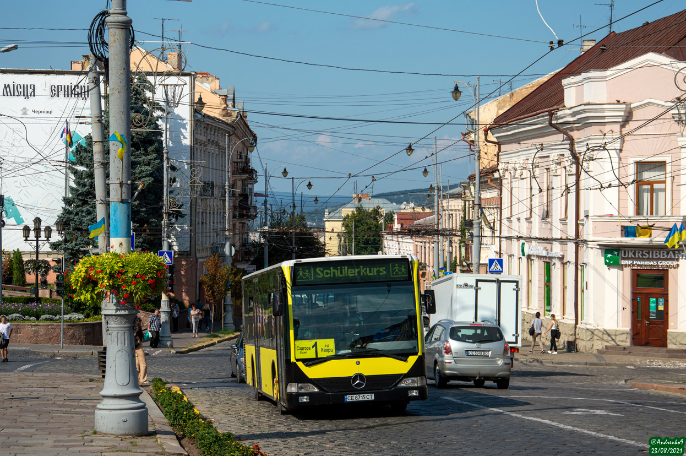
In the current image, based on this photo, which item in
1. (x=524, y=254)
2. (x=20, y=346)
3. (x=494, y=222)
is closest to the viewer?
(x=20, y=346)

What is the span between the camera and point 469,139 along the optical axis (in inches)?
1913

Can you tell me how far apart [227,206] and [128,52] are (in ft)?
126

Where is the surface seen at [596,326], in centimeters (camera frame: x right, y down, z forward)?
(1067, 414, 3406)

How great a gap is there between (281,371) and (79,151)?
38.3m

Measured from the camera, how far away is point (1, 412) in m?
12.8

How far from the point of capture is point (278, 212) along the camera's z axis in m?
77.0

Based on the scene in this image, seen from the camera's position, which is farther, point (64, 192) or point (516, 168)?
point (64, 192)

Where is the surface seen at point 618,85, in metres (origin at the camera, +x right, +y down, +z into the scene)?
(11.47, -5.92, 33.69)

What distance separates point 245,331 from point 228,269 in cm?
2938

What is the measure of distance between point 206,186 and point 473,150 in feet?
97.2

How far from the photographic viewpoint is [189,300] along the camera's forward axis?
54779 mm

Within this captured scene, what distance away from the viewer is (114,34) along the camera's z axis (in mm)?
10985

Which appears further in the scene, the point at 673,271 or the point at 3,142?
the point at 3,142

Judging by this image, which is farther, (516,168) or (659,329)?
(516,168)

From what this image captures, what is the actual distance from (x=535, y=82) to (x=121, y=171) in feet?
170

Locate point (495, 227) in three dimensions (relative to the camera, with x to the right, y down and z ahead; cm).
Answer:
(981, -2, 5216)

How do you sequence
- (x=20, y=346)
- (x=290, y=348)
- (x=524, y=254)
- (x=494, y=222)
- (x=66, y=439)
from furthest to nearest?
(x=494, y=222) > (x=524, y=254) > (x=20, y=346) > (x=290, y=348) > (x=66, y=439)

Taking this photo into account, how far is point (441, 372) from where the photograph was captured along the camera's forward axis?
64.2ft

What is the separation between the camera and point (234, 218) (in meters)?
72.9

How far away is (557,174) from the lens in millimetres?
37751

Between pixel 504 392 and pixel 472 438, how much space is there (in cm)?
765

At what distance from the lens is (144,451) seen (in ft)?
31.2
